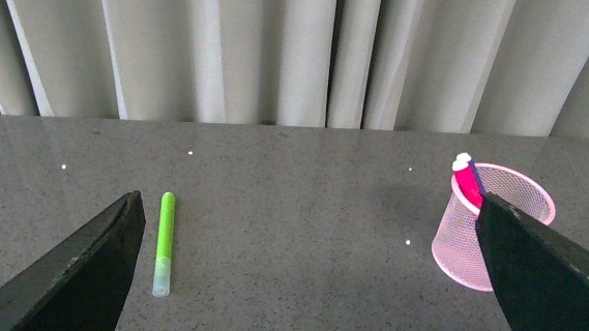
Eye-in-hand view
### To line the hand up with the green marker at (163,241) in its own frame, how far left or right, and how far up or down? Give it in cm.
12.0 cm to the left, 25.6 cm down

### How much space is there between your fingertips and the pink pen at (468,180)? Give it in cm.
35.0 cm

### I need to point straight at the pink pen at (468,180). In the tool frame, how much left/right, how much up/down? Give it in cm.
18.5 cm to the right, 17.8 cm down

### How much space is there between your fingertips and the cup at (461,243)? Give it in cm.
36.7 cm

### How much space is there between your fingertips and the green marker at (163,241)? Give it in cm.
36.8 cm

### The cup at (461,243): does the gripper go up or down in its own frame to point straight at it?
down

